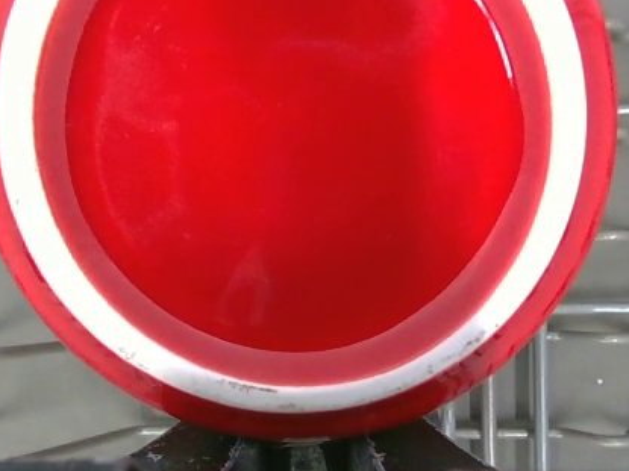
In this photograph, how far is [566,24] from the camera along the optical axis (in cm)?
7.6

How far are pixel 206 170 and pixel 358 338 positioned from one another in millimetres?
31

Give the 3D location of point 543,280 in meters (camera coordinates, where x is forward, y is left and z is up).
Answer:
(0.077, -0.030, -0.006)

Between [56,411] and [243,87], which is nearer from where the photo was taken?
[243,87]

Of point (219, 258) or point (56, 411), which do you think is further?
point (56, 411)

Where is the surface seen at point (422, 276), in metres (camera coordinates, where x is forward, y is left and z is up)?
(0.081, -0.015, -0.006)

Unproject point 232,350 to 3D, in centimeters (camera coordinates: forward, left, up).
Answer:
(8.0, 1.1, -1.6)

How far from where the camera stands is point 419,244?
0.267 ft

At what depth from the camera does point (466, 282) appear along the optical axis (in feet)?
0.261

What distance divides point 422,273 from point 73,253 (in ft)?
0.152

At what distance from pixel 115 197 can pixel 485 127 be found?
51 millimetres

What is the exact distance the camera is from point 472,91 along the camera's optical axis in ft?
0.267

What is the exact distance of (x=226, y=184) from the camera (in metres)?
0.083

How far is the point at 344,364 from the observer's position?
79 millimetres

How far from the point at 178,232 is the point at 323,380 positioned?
29 millimetres

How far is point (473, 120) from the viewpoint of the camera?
82 millimetres

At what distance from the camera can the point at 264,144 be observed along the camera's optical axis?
0.272 ft

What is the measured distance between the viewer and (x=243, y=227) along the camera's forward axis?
83 mm

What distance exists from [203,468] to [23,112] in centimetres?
5.0

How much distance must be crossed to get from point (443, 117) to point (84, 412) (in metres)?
0.155

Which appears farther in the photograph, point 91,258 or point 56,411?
point 56,411
